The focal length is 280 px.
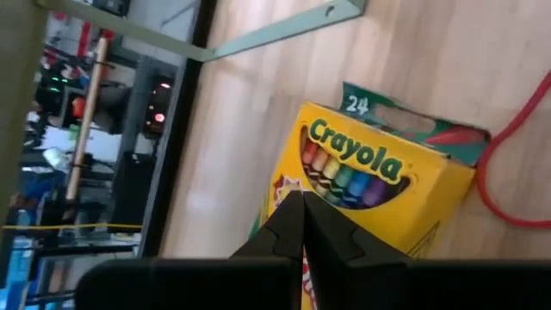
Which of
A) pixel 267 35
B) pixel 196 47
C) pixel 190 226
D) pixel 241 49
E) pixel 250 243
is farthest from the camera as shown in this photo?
pixel 196 47

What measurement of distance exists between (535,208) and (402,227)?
0.040 meters

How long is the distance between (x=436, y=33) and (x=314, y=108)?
60 millimetres

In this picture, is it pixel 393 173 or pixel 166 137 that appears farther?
pixel 166 137

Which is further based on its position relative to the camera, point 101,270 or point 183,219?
point 183,219

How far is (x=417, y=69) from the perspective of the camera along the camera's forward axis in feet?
0.397

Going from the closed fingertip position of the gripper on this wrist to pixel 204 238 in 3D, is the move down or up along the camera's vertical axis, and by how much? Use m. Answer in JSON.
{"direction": "down", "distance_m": 0.053}

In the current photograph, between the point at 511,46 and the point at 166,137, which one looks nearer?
the point at 511,46

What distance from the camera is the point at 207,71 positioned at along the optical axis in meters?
0.313

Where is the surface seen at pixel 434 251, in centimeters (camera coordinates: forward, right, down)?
(10.2, 5.8, 3.4)

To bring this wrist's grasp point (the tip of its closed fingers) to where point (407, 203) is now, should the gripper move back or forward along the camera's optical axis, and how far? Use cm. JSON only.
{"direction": "back", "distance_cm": 2.2}

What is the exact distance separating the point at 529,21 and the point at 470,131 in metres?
0.040

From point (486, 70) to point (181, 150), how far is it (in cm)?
30.0

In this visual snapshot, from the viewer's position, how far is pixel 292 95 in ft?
0.612

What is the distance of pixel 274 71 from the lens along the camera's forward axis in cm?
20.9

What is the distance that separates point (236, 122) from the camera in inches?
9.45

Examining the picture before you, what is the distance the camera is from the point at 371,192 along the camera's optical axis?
9.8 cm

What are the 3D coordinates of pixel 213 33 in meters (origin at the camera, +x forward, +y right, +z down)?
(0.319, -0.074, -0.143)

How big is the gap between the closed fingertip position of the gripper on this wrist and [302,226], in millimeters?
32

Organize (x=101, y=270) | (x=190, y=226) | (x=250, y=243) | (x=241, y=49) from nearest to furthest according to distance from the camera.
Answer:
(x=101, y=270) → (x=250, y=243) → (x=241, y=49) → (x=190, y=226)

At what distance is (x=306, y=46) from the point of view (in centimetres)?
18.3

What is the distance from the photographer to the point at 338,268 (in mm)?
61

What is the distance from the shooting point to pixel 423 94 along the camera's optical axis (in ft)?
0.384

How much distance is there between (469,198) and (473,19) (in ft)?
0.226

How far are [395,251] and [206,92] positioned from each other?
280mm

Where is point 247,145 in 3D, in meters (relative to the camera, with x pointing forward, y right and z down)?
(0.220, -0.024, -0.010)

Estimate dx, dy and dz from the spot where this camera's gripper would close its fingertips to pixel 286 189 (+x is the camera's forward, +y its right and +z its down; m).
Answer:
(0.023, -0.006, -0.004)
